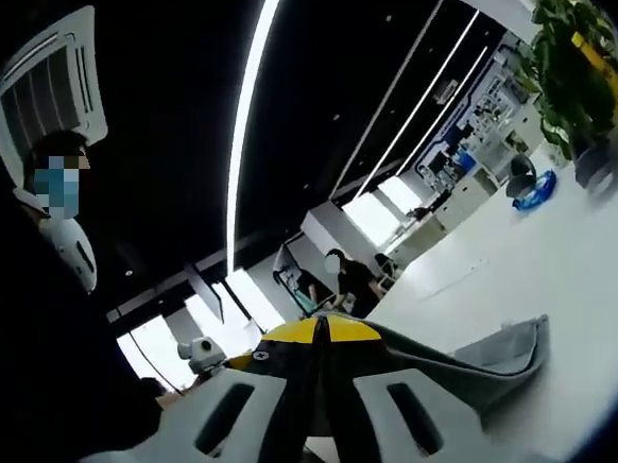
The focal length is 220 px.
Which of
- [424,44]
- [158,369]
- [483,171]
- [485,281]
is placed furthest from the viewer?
[158,369]

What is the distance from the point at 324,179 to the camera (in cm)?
448.9

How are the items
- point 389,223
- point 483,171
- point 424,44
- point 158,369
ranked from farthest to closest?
point 389,223 > point 158,369 > point 424,44 > point 483,171

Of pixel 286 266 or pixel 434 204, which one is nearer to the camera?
pixel 286 266

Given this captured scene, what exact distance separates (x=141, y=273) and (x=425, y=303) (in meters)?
4.14

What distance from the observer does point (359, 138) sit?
4.05m

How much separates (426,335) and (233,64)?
2391mm

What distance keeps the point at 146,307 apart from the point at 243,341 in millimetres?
2186

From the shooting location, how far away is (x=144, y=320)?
3643 millimetres

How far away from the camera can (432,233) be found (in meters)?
2.97

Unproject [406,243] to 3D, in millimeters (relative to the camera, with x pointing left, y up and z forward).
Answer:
(-1510, -206, 3275)

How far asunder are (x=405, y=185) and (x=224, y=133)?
4.74 metres

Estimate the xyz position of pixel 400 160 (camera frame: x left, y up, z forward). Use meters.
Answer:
(-2.500, 1.901, 5.538)

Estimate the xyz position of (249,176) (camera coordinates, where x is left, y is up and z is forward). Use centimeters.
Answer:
(87.7, 78.8, 312.4)

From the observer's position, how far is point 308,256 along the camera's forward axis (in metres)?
5.35

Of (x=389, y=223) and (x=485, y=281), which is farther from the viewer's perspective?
(x=389, y=223)

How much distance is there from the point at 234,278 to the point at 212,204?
2.38 m

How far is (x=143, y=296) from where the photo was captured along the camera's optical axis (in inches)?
133.58

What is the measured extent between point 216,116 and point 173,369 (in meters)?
4.52

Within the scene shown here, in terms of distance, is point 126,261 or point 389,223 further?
point 389,223

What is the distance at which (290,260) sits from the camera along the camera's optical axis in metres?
2.24

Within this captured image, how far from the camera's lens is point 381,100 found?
3.38 metres

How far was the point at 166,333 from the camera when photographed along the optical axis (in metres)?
3.63
